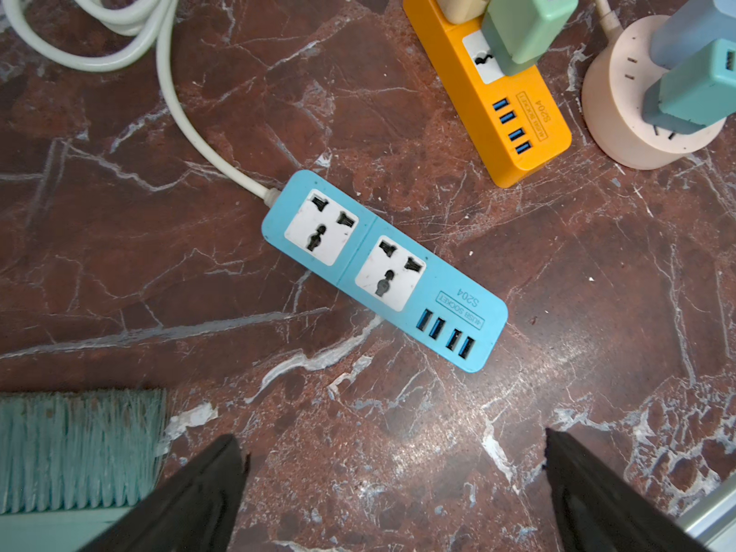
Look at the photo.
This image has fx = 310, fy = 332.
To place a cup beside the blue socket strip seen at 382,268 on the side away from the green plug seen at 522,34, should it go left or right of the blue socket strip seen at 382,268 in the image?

Left.

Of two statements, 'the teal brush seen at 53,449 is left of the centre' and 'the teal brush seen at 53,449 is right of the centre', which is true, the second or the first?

The first.

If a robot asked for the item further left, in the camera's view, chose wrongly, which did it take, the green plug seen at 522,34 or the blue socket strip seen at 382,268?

The green plug.

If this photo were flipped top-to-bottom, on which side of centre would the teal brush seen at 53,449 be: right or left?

Left.

